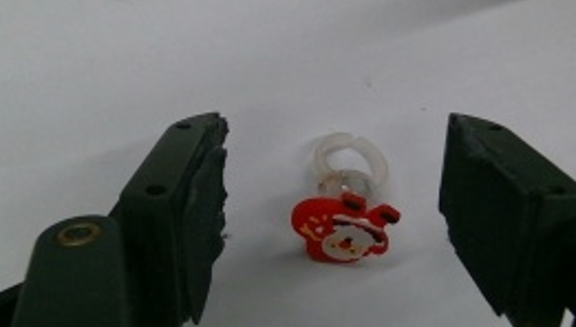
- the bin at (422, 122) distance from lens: No bin visible
- the surface at (71, 144) z distance from camera: 0.130 m
- estimated depth of the surface at (356, 166): 0.133 m
- white table position in the image: (56, 16)
